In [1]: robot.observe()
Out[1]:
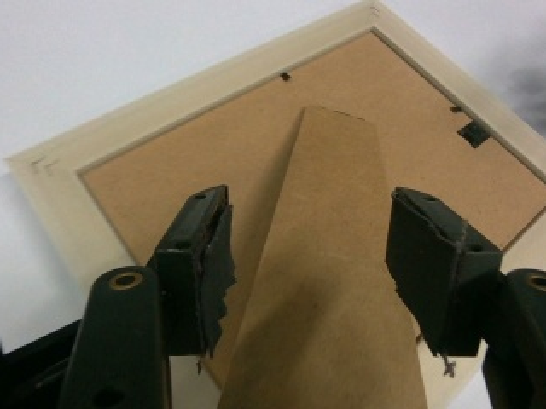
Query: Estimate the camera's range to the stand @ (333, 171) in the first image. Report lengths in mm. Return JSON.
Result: {"result_mm": 172}
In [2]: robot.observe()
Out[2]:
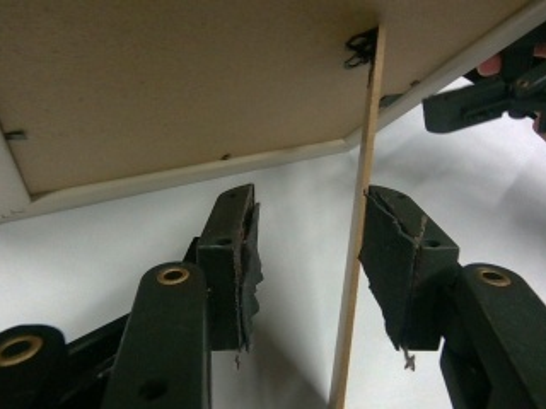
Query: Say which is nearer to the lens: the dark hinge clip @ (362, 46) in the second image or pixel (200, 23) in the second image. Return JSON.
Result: {"result": "pixel (200, 23) in the second image"}
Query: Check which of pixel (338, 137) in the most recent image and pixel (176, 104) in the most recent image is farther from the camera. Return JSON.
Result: {"result": "pixel (338, 137) in the most recent image"}
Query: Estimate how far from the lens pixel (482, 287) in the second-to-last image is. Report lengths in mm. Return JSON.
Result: {"result_mm": 74}
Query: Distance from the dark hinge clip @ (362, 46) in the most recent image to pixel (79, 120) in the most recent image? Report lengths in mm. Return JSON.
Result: {"result_mm": 112}
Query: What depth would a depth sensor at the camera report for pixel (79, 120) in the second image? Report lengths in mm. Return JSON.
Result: {"result_mm": 132}
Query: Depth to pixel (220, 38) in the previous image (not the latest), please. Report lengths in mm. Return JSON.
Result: {"result_mm": 251}
